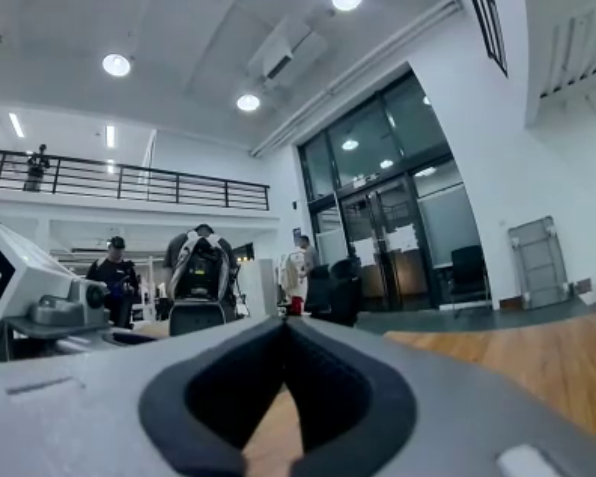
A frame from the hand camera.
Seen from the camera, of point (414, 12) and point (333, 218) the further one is point (333, 218).
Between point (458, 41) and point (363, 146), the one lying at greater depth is point (363, 146).
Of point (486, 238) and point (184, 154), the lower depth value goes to point (486, 238).
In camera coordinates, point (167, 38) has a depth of 3.3 m.
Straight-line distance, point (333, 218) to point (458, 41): 4.5 m.
